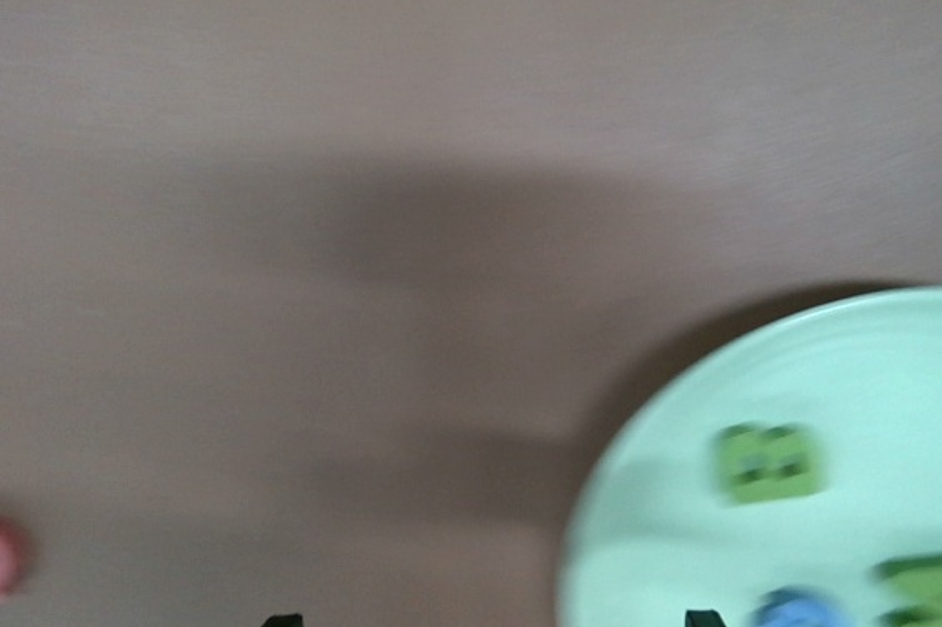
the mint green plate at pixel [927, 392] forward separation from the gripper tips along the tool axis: 4 cm
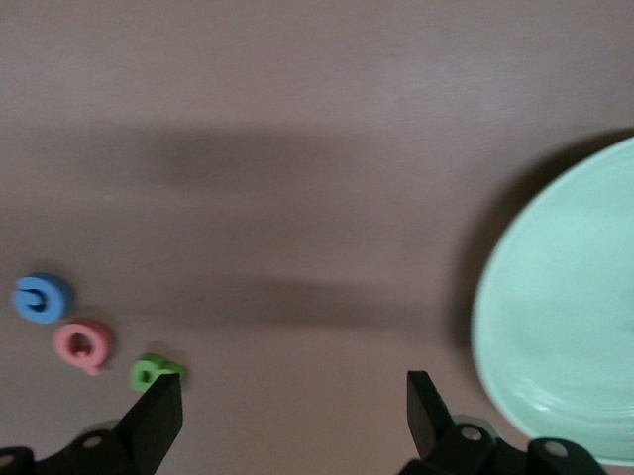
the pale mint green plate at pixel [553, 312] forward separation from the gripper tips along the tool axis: 6 cm
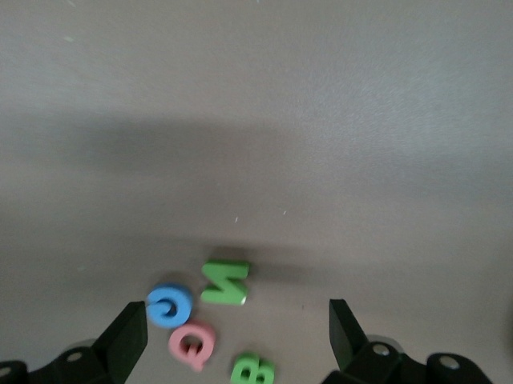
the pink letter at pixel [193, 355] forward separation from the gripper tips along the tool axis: 6 cm
